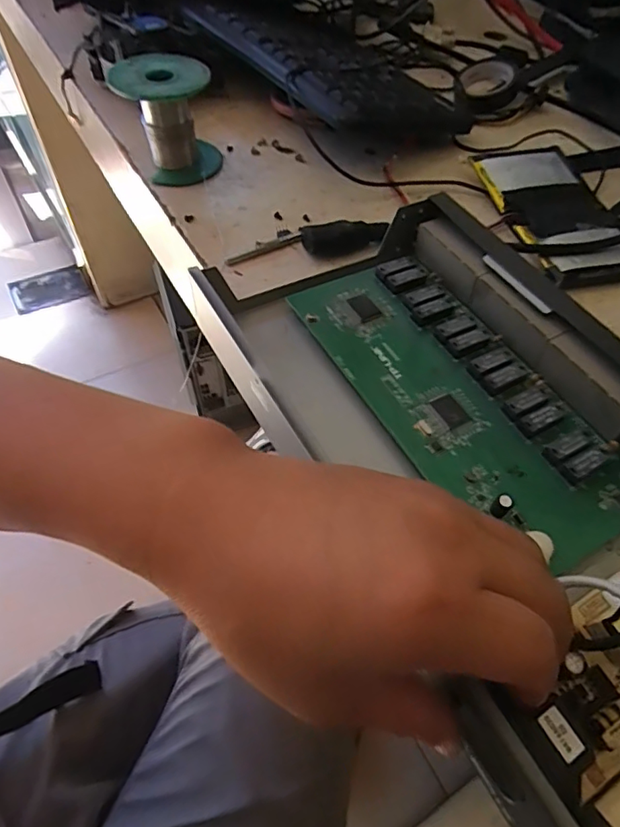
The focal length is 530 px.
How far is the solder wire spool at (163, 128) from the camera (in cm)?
40.3
